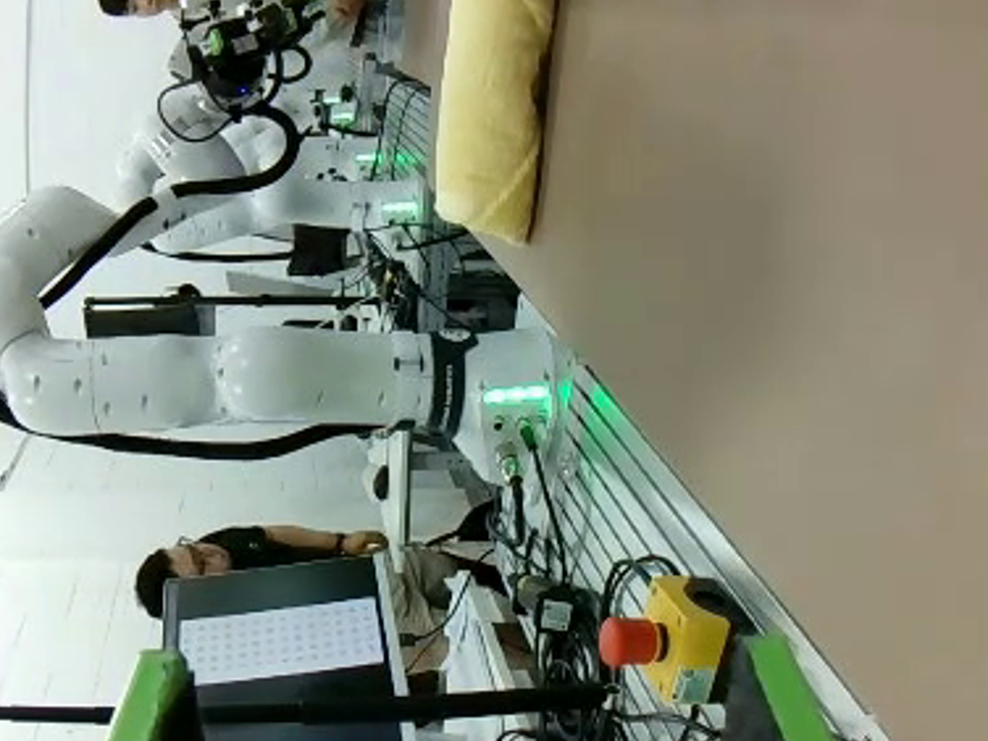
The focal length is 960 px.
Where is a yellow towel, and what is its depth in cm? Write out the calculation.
Position in the image: (503, 88)
Edges: (439, 88), (546, 99)
Span in the image = √((546 - 439)² + (99 - 88)²) = 108 px
Physical span ≈ 8.2 cm
Distance from the camera = focal length · physical span / span in the image = 960 · 8.2 / 108 = 72.9 cm
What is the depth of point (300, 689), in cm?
130.7
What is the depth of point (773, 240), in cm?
38.8
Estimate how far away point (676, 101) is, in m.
0.477
